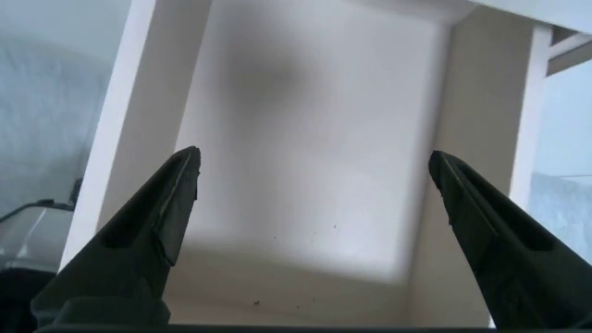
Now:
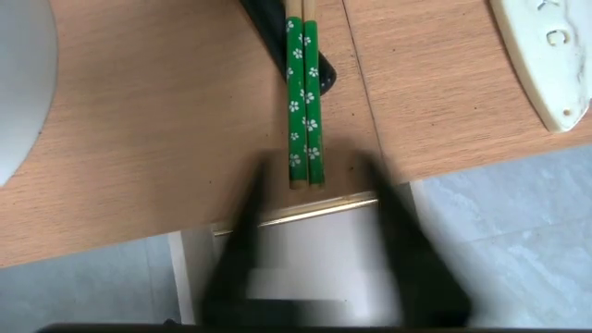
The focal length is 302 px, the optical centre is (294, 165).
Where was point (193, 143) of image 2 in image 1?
out of view
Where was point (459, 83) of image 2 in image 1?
out of view
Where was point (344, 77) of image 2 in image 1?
out of view
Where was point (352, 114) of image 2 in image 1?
out of view
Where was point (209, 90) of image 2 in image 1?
out of view
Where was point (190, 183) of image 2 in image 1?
out of view
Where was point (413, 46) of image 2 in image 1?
out of view
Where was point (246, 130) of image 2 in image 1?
out of view
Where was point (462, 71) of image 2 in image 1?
out of view
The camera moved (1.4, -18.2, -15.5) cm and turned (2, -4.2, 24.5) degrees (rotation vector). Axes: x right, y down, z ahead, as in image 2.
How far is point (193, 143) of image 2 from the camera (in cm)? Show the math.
Match in image 1: out of view, so can't triangulate
Depth ≈ 15.6 cm
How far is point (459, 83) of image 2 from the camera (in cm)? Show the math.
Match in image 1: out of view, so can't triangulate
Depth ≈ 15.5 cm
